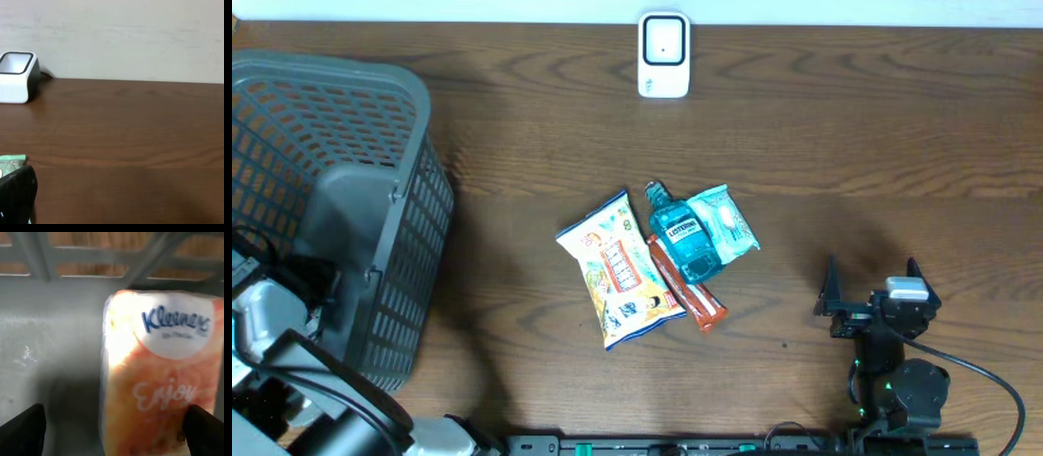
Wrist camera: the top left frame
### Would moving the gripper 20 cm in its pointing direction leave it still before the scanner seen at [12, 77]?
A) No
B) Yes
B

### is the scanner seen at [12, 77] on the gripper's right side
A) Yes
B) No
B

